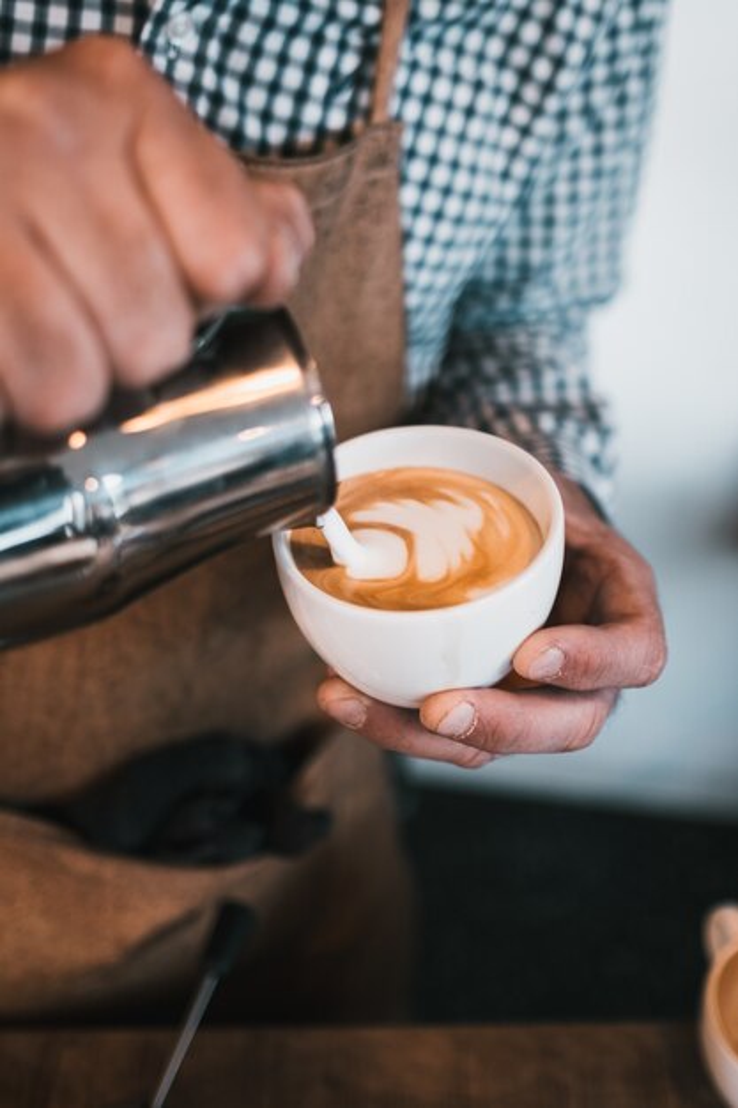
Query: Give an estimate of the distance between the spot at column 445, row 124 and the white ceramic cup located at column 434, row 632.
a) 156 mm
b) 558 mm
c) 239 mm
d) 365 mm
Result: c
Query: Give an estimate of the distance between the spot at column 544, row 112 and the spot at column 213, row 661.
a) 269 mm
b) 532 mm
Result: a
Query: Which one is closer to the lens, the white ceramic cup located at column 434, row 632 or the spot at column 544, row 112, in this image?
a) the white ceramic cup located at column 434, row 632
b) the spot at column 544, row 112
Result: a
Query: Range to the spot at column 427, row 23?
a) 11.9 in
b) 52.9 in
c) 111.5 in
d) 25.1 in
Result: d
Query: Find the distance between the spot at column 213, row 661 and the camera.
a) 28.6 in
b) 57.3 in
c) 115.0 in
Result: a
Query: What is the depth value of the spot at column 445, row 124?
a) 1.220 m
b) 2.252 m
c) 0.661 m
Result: c
